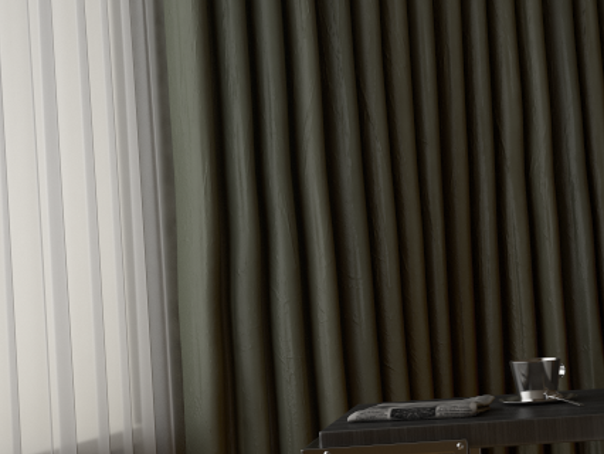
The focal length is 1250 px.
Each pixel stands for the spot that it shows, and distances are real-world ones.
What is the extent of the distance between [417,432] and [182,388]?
42.7 inches

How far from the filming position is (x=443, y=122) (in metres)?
3.45

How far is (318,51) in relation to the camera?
125 inches

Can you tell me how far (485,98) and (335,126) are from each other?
0.51 m

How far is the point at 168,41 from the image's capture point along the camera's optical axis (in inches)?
122

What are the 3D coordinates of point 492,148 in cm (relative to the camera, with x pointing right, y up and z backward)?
(53, 22, -348)

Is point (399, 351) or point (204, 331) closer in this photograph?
point (204, 331)

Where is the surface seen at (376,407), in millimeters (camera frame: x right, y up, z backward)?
(136, -329, -2284)

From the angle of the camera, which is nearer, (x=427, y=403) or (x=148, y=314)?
(x=427, y=403)

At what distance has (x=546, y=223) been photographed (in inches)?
139

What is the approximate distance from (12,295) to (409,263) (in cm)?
124

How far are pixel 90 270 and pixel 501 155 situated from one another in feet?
4.45

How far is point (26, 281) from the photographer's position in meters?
2.45

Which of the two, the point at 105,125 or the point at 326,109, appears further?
the point at 326,109

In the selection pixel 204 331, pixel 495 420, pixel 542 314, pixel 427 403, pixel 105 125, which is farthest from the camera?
pixel 542 314

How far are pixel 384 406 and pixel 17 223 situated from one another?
784 mm

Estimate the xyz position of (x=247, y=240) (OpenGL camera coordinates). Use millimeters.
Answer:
(-130, -32, -3073)

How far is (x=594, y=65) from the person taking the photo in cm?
362

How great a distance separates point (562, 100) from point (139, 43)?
1279mm

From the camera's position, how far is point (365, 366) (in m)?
3.17

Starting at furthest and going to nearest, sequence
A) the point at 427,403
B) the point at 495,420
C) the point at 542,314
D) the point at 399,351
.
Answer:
the point at 542,314 → the point at 399,351 → the point at 427,403 → the point at 495,420

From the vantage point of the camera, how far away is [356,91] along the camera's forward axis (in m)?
3.29

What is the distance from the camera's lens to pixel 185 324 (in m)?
3.06
